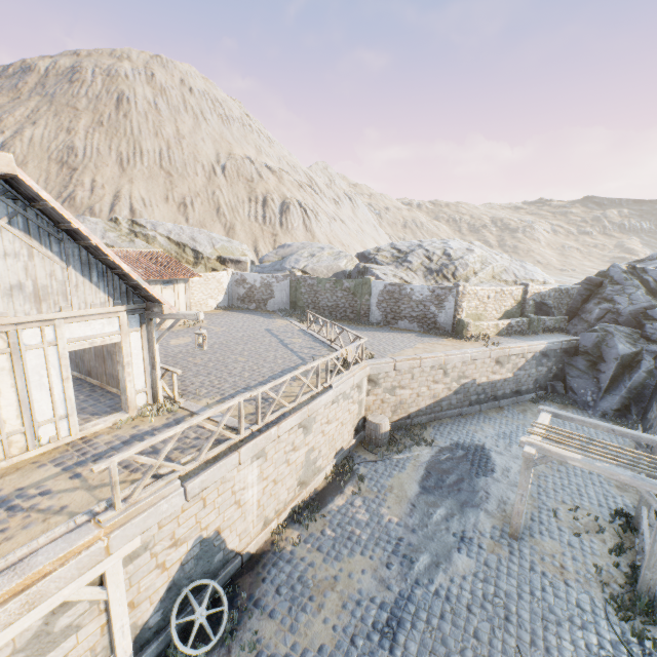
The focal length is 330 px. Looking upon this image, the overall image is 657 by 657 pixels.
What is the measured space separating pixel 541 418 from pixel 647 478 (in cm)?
307

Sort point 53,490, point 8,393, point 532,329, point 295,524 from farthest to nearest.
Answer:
point 532,329, point 295,524, point 8,393, point 53,490

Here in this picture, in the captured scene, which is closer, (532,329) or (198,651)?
(198,651)

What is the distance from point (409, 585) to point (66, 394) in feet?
30.9

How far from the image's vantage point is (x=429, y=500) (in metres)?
11.0

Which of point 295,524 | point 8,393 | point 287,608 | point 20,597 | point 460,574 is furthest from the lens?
point 295,524

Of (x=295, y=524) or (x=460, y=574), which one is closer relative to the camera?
(x=460, y=574)

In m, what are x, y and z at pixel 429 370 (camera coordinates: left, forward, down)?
(-4.83, 15.68, 1.98)

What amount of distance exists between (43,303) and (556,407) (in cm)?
2269

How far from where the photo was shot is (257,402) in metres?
8.42

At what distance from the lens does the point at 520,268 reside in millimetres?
31203

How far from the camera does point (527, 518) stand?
10320mm

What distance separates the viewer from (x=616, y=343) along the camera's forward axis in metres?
17.9

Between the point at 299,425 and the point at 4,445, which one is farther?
the point at 299,425

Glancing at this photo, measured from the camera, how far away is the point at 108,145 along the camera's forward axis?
2072 inches

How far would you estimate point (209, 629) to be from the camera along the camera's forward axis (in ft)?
22.3

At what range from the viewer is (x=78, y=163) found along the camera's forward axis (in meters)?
48.7

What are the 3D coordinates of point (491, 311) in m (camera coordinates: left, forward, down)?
(-10.58, 21.36, -1.10)

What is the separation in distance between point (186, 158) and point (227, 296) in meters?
43.8

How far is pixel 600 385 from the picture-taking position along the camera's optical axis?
18094 mm

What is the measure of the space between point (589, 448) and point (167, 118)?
258ft

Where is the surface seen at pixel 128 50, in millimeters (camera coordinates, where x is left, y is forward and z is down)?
(44636, 73438, -62078)

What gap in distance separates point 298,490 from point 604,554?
882cm
